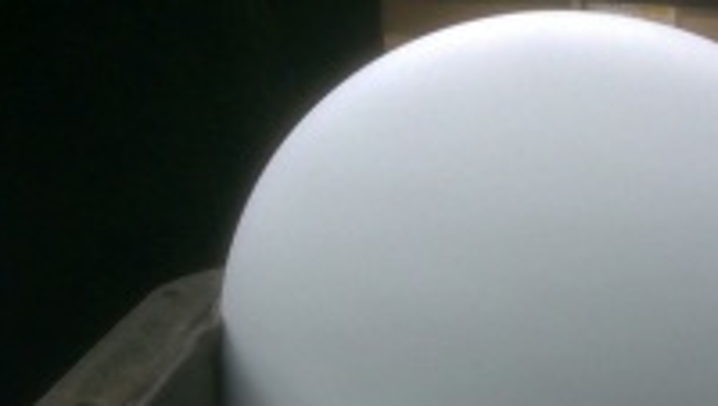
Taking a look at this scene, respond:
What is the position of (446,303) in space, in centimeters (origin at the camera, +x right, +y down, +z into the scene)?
(0.8, 0.9, 7.3)

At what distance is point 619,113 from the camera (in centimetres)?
7.3

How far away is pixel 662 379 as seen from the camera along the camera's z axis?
67 mm

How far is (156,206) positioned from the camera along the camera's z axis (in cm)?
146.7

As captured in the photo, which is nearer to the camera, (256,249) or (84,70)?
(256,249)

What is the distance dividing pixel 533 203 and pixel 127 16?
1.384m

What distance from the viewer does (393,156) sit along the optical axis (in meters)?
0.079

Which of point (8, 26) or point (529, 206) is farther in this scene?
point (8, 26)

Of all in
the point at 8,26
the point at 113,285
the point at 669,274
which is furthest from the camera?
the point at 113,285

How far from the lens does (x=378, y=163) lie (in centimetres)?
7.9

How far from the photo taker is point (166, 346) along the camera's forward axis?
0.080 m

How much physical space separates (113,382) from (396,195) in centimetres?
3.1

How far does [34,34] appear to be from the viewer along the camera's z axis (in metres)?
1.278

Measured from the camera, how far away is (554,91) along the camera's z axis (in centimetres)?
7.6

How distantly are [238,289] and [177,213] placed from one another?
1.447 m

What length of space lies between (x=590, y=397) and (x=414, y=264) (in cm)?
2.1

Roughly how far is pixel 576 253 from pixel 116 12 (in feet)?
4.534

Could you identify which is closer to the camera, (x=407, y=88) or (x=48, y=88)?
(x=407, y=88)

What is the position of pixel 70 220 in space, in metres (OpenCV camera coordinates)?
(-0.476, 0.033, 1.367)

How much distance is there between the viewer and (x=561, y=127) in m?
0.074

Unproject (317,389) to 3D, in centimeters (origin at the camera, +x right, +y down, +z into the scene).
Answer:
(-0.4, 1.9, 7.7)

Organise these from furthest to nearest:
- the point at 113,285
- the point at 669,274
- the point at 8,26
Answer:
the point at 113,285 > the point at 8,26 > the point at 669,274

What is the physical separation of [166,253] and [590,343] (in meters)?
1.485
